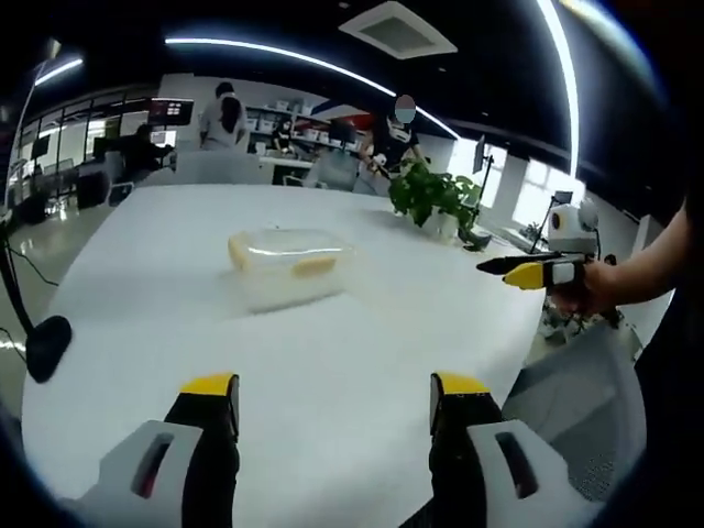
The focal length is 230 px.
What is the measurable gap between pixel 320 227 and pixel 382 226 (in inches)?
10.68

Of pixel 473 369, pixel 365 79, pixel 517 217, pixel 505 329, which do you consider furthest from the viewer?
pixel 517 217

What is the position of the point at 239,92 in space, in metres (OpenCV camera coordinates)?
(-2.250, -3.680, 3.513)

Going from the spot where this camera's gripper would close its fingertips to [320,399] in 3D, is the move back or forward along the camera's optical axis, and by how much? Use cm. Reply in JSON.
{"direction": "forward", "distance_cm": 7.5}

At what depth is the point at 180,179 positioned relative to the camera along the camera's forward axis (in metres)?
0.84

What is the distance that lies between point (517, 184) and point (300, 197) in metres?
5.54

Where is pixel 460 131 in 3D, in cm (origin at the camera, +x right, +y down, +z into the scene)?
(287.9, -342.3, 463.4)

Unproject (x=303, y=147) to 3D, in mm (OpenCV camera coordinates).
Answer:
(-933, -2598, 4556)

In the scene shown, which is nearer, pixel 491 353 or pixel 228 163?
pixel 491 353

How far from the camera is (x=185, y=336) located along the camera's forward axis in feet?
0.70

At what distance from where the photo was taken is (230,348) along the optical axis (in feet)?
0.73

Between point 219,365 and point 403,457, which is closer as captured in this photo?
point 403,457

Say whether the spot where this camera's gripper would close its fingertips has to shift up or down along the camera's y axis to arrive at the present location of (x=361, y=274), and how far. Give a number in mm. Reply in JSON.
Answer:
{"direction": "up", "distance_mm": 37}

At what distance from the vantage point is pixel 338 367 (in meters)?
0.24

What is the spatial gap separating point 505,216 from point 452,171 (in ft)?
5.80

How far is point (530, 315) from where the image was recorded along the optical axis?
480mm

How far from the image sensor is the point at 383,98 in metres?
4.14

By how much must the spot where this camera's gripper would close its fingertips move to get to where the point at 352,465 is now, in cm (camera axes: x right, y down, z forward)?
(0.8, 11.5, 1.8)

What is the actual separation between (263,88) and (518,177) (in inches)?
241.61

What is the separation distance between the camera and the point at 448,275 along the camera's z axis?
56.6cm

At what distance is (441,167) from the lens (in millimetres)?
5401

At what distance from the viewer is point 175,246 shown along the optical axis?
0.37m

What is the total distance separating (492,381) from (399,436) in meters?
0.18

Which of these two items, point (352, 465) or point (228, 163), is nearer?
point (352, 465)

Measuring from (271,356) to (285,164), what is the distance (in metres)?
3.13

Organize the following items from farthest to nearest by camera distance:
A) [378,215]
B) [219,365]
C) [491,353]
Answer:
[378,215]
[491,353]
[219,365]

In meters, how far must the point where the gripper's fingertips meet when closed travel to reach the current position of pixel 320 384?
0.12
